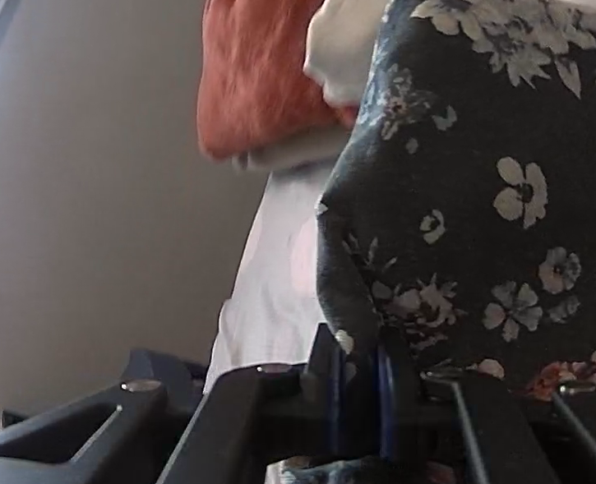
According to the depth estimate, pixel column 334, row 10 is 0.36 m from the camera.
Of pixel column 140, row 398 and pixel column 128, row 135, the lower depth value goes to pixel column 140, row 398.
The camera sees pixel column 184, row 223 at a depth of 1.40 m.
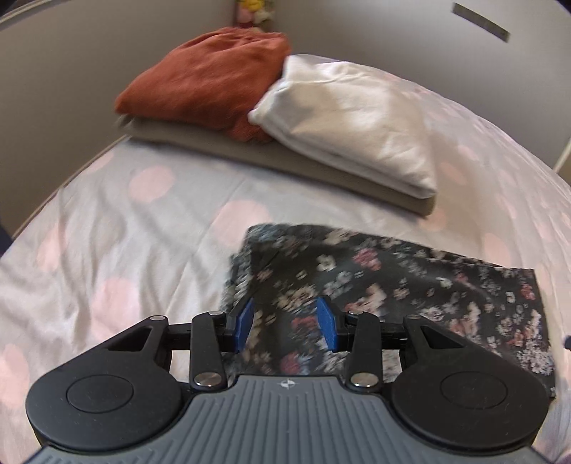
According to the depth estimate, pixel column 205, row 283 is 0.25 m from the camera.
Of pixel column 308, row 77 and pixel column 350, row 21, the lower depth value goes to pixel column 308, row 77.
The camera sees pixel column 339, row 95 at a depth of 0.33 m.
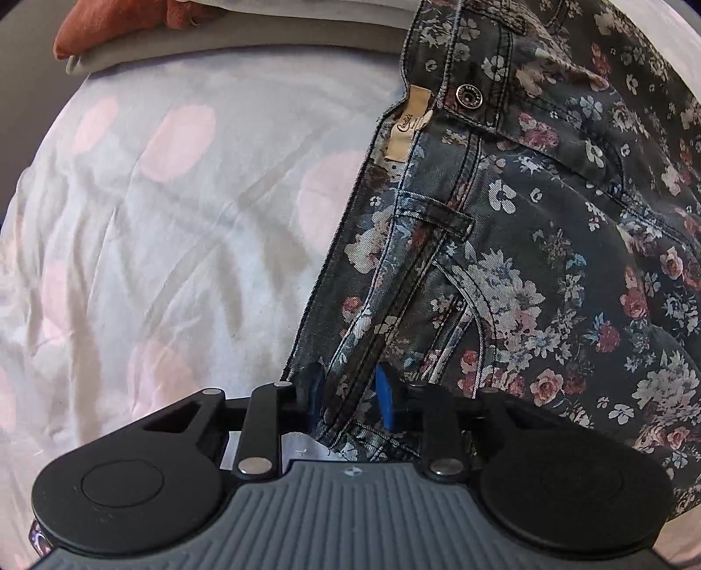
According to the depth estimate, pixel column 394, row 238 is 0.17 m from the camera.
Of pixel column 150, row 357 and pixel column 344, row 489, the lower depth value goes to pixel column 344, row 489.
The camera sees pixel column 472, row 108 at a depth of 0.17 m.
